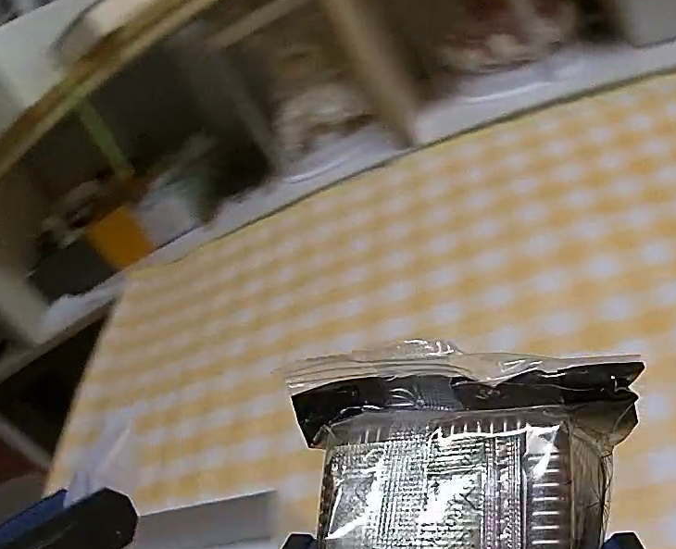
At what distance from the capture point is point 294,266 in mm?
557

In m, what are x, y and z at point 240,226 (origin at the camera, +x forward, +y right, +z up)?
(0.675, -0.117, 0.060)

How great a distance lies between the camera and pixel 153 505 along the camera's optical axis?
0.42 metres

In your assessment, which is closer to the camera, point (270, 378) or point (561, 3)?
point (270, 378)

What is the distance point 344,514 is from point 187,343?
475mm

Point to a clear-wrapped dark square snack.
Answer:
(456,540)

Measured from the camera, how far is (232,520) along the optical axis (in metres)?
0.34

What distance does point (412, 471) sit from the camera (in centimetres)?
10.9

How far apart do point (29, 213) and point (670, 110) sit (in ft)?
3.27

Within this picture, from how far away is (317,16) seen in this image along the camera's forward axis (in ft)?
2.04

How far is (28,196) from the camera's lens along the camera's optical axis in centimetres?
95.2

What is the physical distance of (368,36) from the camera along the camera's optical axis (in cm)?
55.8

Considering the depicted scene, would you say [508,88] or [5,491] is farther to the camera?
[5,491]

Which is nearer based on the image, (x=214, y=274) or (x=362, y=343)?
(x=362, y=343)

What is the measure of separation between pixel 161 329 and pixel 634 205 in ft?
1.59

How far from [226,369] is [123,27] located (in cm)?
38.9

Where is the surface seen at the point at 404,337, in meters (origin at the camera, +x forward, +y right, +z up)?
(0.417, 0.049, -0.046)

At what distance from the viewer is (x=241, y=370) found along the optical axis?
488 millimetres
